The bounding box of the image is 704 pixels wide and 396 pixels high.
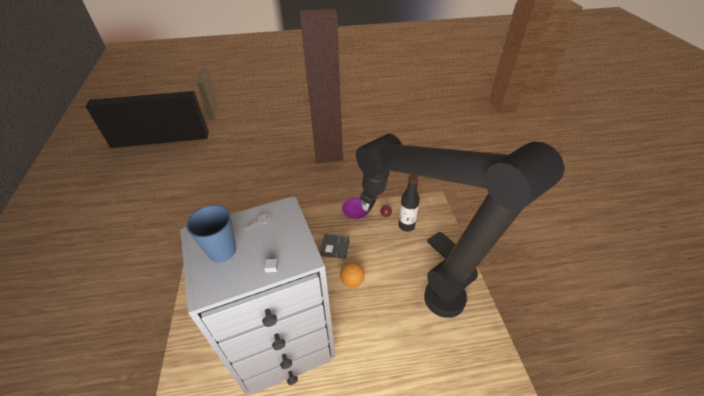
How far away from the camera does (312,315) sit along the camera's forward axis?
0.756 metres

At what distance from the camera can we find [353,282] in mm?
1084

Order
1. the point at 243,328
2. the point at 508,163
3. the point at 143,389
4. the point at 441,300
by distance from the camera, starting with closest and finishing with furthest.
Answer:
the point at 508,163 < the point at 243,328 < the point at 441,300 < the point at 143,389

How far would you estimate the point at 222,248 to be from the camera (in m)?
0.653

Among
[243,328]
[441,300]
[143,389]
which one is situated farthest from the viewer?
[143,389]

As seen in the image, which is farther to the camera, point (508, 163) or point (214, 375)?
point (214, 375)

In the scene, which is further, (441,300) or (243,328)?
(441,300)

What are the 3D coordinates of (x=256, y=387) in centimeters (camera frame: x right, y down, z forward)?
(-23.3, 46.3, 88.9)

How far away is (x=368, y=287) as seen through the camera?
3.699 ft

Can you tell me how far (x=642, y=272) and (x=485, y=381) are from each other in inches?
76.76

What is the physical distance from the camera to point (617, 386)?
1.787 m

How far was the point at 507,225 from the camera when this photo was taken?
73.5 cm

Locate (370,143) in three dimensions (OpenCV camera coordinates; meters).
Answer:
(0.049, -0.146, 0.973)

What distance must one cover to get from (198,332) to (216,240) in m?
0.549

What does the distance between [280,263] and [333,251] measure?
0.518 m

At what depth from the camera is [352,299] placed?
1.098 metres

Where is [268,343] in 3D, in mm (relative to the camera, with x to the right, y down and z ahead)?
(-175, 306, 764)

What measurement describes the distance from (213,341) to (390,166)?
556 millimetres

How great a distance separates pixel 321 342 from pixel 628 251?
2384mm

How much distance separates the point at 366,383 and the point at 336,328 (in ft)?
0.543

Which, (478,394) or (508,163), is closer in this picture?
(508,163)

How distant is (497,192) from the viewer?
665 mm

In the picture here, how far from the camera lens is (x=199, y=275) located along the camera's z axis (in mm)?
664
